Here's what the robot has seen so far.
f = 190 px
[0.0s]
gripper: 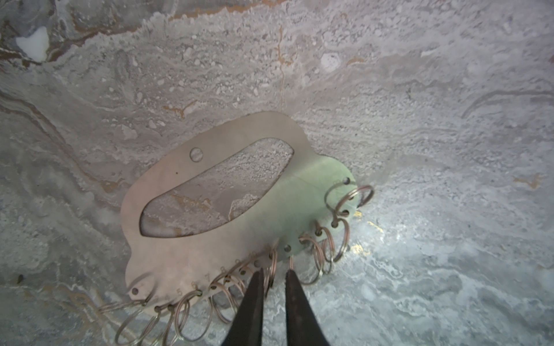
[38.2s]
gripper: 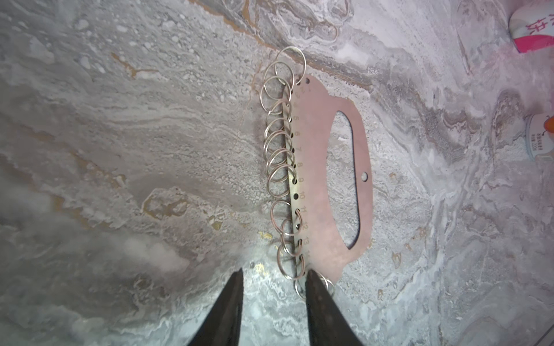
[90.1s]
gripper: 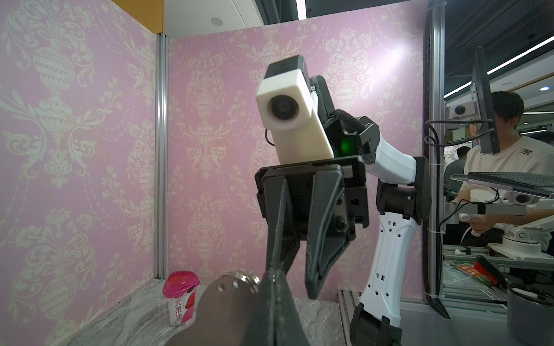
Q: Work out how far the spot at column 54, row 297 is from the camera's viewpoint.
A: It's roughly 19.7 in from the lens.
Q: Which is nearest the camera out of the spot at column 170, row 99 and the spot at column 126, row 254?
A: The spot at column 126, row 254, by the look of it.
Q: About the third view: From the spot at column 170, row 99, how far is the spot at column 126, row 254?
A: Around 23.2 in, point to point.
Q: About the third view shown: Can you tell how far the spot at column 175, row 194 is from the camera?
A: About 32.8 in.
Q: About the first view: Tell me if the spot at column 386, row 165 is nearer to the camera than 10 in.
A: Yep
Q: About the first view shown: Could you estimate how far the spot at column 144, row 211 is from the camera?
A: 4.7 in, roughly.
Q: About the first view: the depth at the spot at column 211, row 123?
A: Its depth is about 4.5 in.
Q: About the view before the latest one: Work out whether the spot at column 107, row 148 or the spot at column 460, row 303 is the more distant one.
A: The spot at column 460, row 303, it's more distant.
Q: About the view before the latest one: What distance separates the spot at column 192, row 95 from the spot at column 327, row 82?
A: I'd say 4.0 in.
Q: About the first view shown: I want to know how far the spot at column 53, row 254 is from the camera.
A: 4.9 in from the camera.
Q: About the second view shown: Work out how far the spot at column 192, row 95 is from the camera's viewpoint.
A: Somewhere near 4.4 in.
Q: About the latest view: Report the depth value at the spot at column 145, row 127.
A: About 30.2 in.
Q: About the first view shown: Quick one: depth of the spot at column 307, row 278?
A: It's 4.6 in away.
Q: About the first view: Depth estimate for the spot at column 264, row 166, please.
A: It's about 4.5 in away.
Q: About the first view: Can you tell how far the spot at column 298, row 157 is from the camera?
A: About 4.5 in from the camera.
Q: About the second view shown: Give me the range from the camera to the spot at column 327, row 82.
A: Looks like 6.0 in.
